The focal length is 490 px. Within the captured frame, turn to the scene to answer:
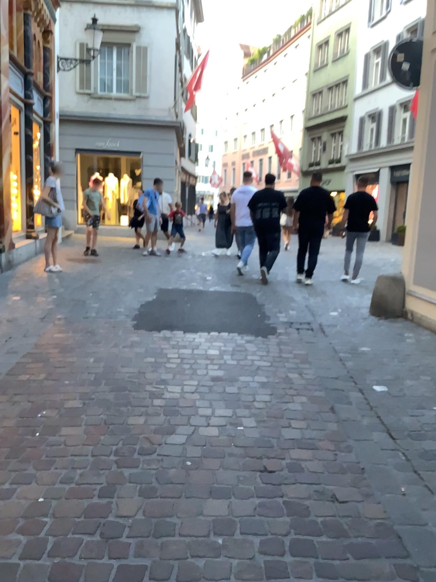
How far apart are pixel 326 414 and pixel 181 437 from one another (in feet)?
3.06

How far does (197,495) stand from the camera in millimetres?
2071

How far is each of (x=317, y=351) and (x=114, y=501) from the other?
2.53 m

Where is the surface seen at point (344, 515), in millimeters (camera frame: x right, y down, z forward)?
(511, 905, 1998)

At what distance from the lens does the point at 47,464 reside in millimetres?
2272

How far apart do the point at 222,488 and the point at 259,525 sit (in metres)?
0.27

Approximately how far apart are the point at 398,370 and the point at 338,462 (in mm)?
1592

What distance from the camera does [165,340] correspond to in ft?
14.1

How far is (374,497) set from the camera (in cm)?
215

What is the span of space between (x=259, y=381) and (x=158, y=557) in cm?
180

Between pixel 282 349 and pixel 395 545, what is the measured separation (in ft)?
7.84

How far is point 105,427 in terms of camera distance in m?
2.64

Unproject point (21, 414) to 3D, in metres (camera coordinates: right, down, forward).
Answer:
(-1.11, 0.70, 2.80)

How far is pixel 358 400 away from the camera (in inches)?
126

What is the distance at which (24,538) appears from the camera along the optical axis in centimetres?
178

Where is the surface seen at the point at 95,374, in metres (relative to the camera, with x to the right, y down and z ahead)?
(-0.84, 0.58, 3.42)

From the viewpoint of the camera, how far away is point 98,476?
86.0 inches

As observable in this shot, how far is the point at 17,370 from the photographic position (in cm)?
352
